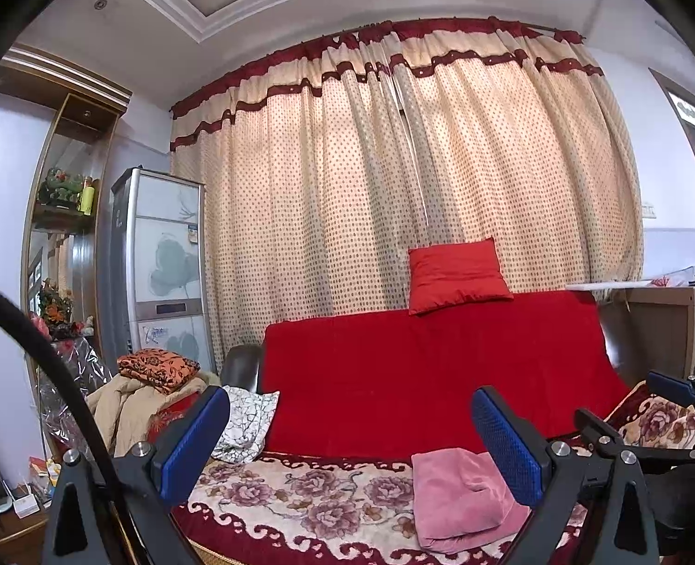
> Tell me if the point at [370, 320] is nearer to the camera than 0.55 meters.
No.
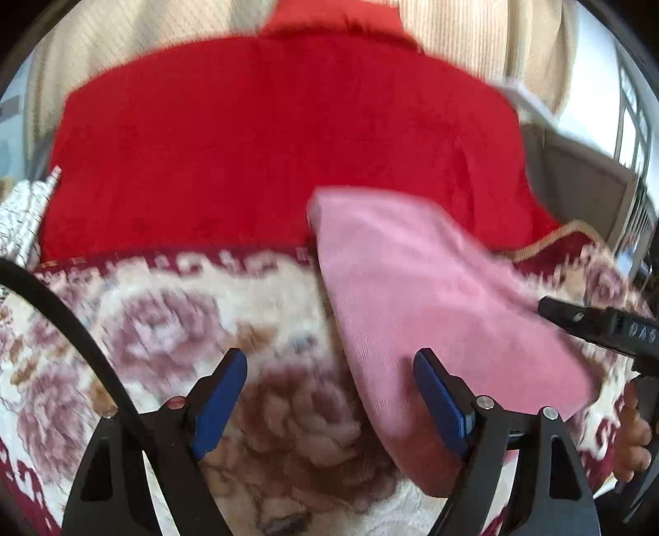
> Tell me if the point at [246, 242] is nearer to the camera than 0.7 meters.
Yes.
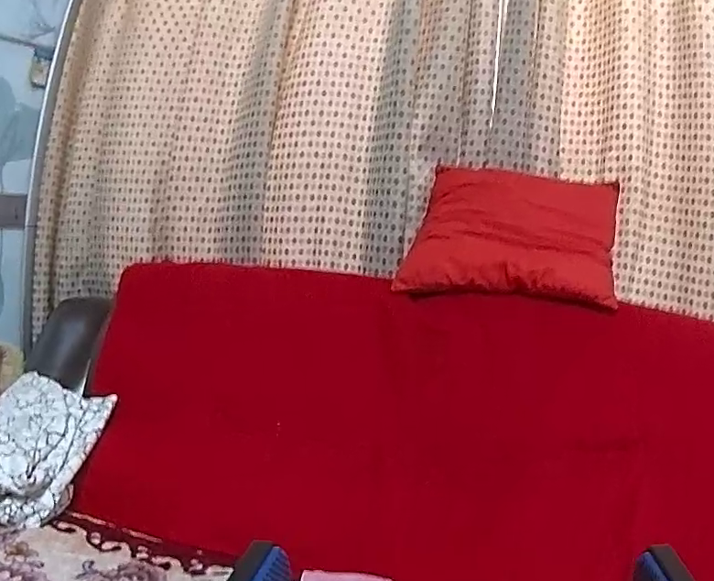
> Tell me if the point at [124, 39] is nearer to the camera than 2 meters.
Yes.
